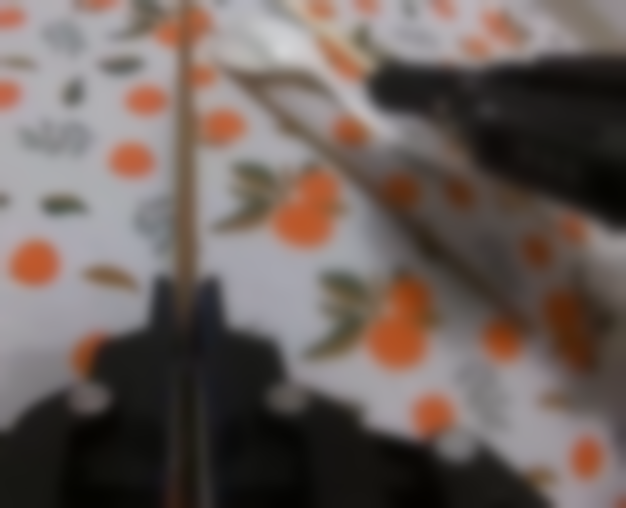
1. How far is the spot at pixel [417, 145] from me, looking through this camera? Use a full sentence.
The distance between the lens and the spot at pixel [417, 145] is 11.5 inches.
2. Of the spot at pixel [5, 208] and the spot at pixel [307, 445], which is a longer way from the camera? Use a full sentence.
Of the two, the spot at pixel [5, 208] and the spot at pixel [307, 445], the farther is the spot at pixel [5, 208].
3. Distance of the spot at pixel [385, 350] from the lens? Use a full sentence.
The spot at pixel [385, 350] has a depth from the camera of 8.8 inches.
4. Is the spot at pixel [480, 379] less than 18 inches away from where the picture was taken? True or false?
True.
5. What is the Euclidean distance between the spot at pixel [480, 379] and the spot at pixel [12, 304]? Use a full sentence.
The real-world distance between the spot at pixel [480, 379] and the spot at pixel [12, 304] is approximately 7.8 inches.
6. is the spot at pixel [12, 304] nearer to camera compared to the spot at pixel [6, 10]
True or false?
True.
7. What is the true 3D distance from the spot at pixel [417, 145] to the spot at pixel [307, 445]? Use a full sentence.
The segment joining the spot at pixel [417, 145] and the spot at pixel [307, 445] has a length of 9.4 inches.
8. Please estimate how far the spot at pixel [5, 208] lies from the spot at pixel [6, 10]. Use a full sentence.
The vector from the spot at pixel [5, 208] to the spot at pixel [6, 10] has a length of 6.0 inches.
